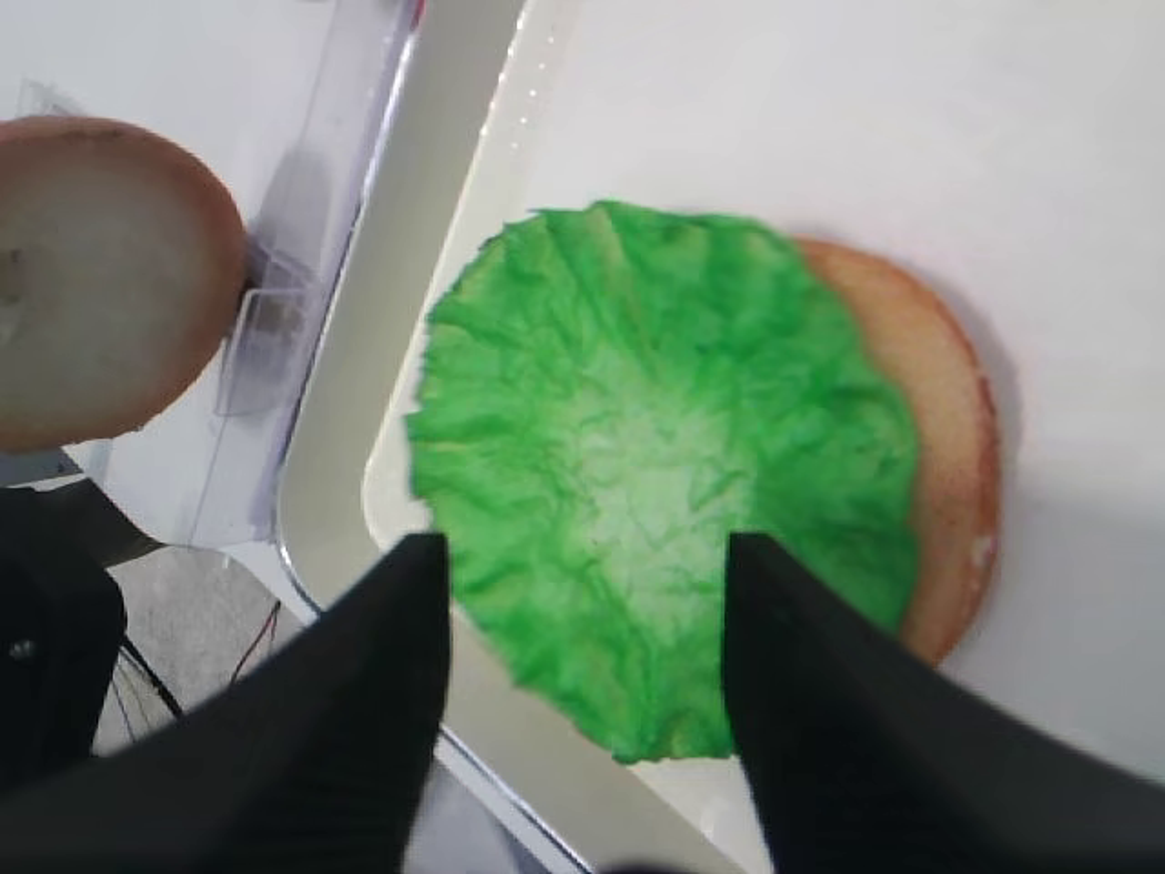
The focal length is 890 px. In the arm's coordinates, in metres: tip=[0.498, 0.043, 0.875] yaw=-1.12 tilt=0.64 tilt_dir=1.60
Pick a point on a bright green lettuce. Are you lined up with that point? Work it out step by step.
Bright green lettuce: pixel (645, 390)
Going straight down, the gripper lands at: (764, 502)
Gap right in the image ~ -0.029 m
Gap up in the image ~ 0.021 m
Image right, in the arm's axes = (cos(yaw), sin(yaw)) = (cos(-1.12), sin(-1.12)) = (0.436, -0.900)
Image up, in the arm's axes = (-sin(yaw), cos(yaw)) = (0.900, 0.436)
Move = gap right * image right + gap up * image up = -0.029 * (0.436, -0.900) + 0.021 * (0.900, 0.436) = (0.006, 0.035) m
Target = tip + move = (0.498, 0.043) + (0.006, 0.035) = (0.504, 0.078) m
Length of the move = sqrt(0.006**2 + 0.035**2) = 0.036 m
Lined up (within 0.02 m)? 0.036 >= 0.02, so no
